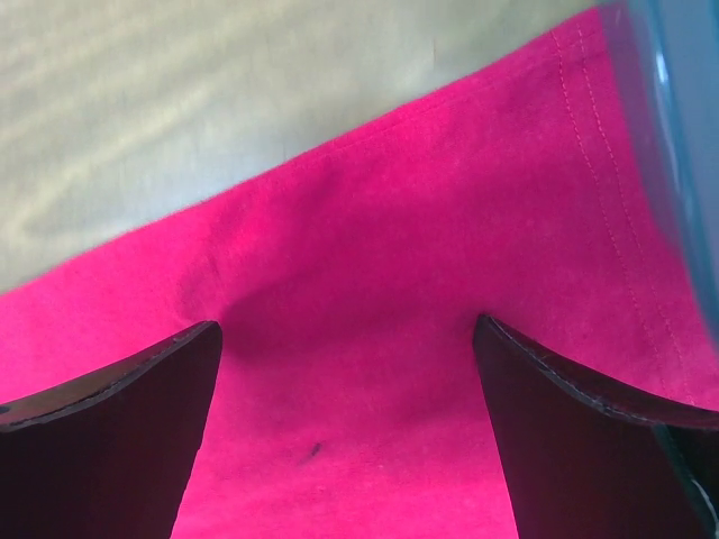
Camera-to-spot at pixel (613, 317) range? Reply in plain English.

Judging by eye, the spot at pixel (613, 317) is 14.5 centimeters from the camera.

In three-dimensional space, how far apart are the spot at pixel (464, 303) and the spot at pixel (588, 206)? Reply in plain English.

The distance separating the spot at pixel (464, 303) and the spot at pixel (588, 206) is roughly 4.9 centimeters.

Find the distance between the spot at pixel (613, 317) and the spot at pixel (456, 176). Reply in plain English.

The actual distance between the spot at pixel (613, 317) and the spot at pixel (456, 176) is close to 7.0 centimeters.

Find the distance between the spot at pixel (196, 92) and the camera. Reply in plain English.

Judging by eye, the spot at pixel (196, 92) is 14.3 centimeters from the camera.

